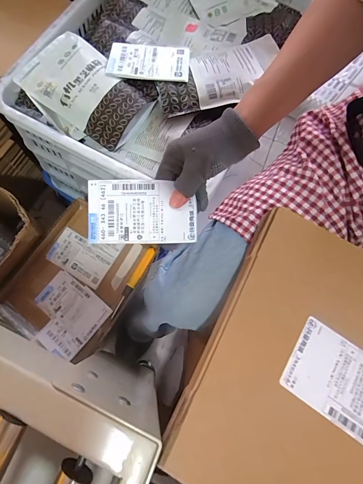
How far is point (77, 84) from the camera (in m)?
0.478
